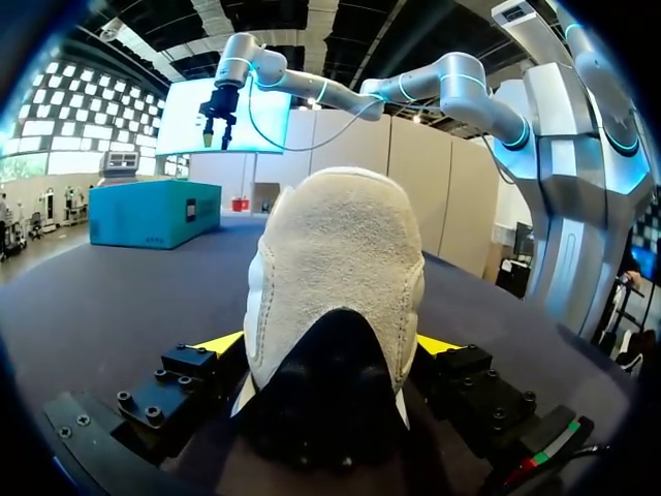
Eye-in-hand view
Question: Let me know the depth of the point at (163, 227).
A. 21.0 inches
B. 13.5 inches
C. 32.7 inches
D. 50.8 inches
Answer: B

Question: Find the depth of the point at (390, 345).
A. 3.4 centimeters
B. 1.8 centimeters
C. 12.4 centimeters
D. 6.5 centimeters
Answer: D

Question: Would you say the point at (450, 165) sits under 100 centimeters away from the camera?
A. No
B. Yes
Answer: A

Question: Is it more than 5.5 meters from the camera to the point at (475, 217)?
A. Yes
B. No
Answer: B

